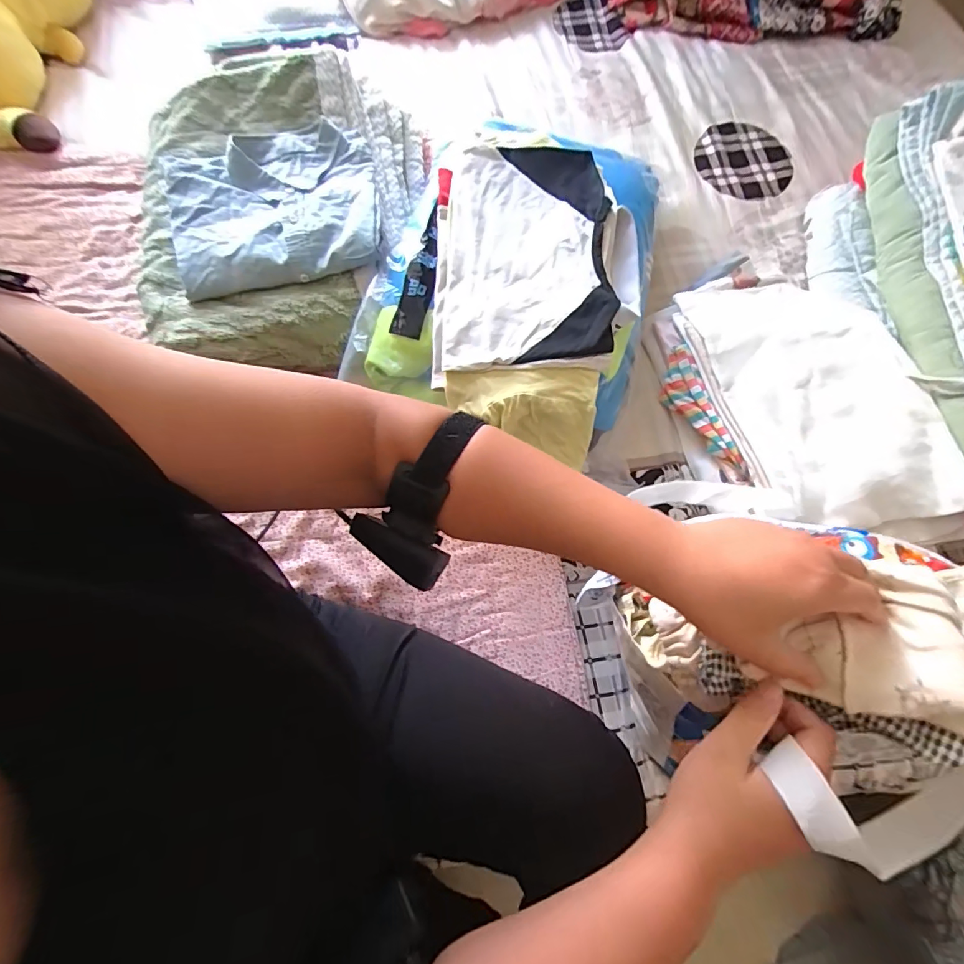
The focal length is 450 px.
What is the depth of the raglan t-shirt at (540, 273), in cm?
58.5
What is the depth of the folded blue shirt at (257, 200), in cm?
62.3
